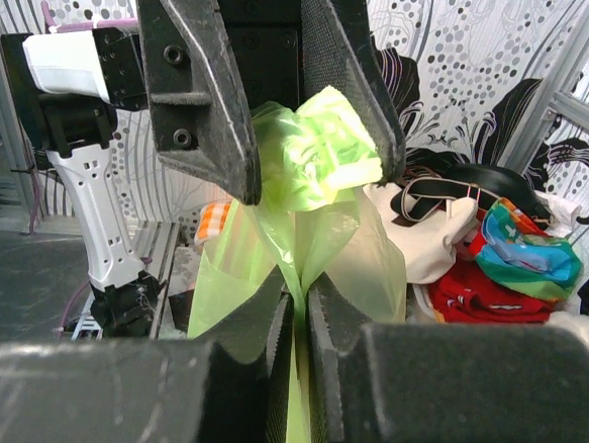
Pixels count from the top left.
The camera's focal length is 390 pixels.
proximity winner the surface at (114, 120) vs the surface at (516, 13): The surface at (114, 120).
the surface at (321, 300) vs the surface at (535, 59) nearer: The surface at (321, 300).
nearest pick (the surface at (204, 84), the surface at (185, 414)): The surface at (185, 414).
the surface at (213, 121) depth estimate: 4.7 in.
